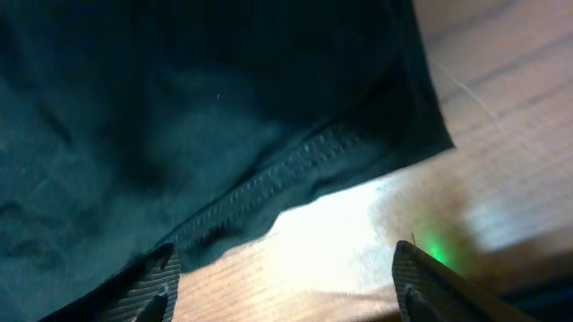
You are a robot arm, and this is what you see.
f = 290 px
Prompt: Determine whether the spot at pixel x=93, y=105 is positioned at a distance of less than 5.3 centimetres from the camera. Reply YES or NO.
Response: NO

